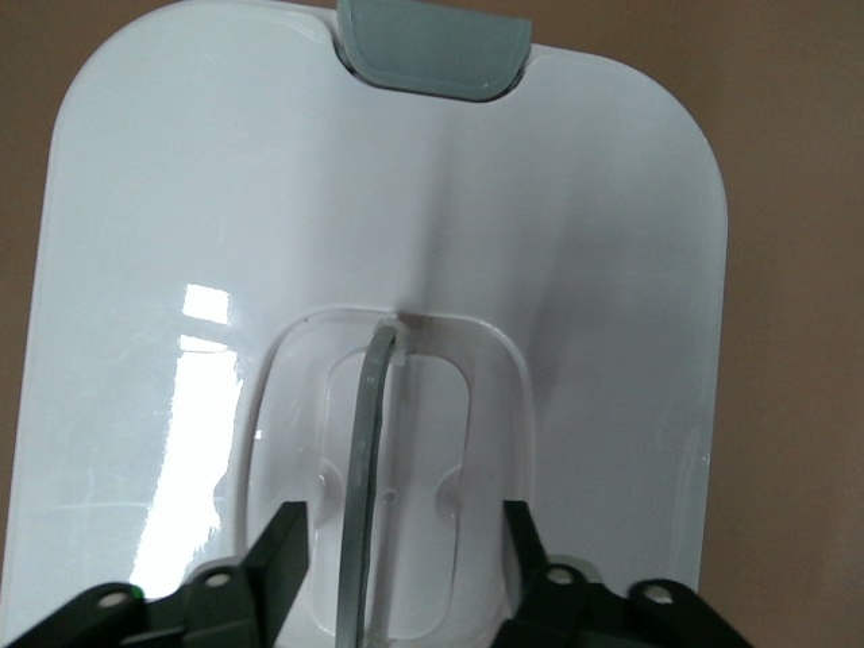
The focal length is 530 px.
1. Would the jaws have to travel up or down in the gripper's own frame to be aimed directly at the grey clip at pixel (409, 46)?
It's up in the gripper's frame.
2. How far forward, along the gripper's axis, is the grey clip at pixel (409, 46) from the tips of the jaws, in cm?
4.4 centimeters or so.
